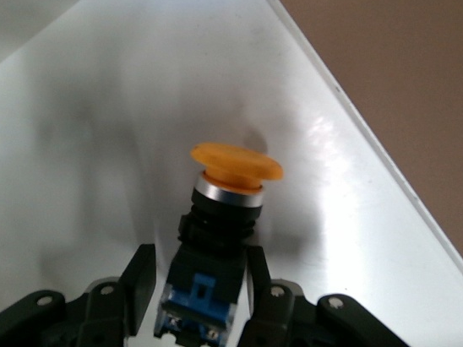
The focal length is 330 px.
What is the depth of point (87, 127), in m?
0.166
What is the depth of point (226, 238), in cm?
13.3
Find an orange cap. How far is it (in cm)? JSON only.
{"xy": [236, 169], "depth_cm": 12.9}
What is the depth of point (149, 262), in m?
0.147
